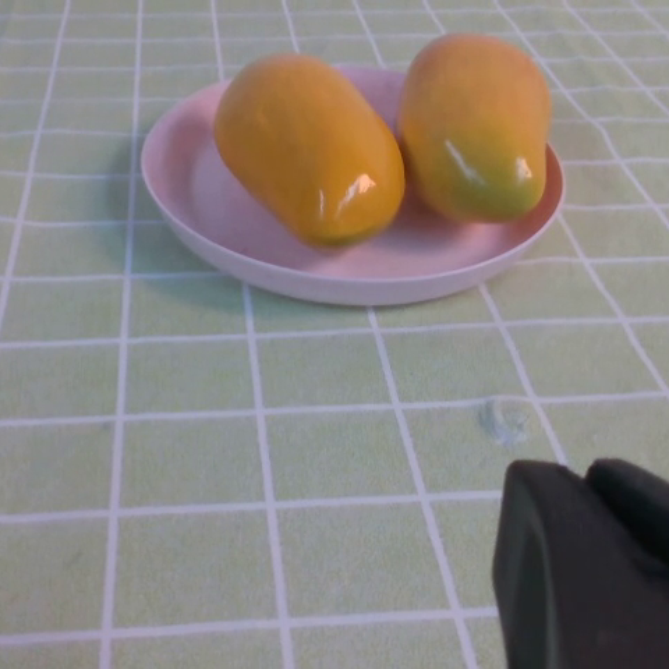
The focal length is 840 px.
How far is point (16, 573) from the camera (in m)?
0.242
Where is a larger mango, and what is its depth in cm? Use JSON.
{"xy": [304, 142], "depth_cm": 32.9}
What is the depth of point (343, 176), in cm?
31.9
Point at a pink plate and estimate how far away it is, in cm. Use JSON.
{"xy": [425, 257], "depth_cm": 35.5}
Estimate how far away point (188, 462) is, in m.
0.273
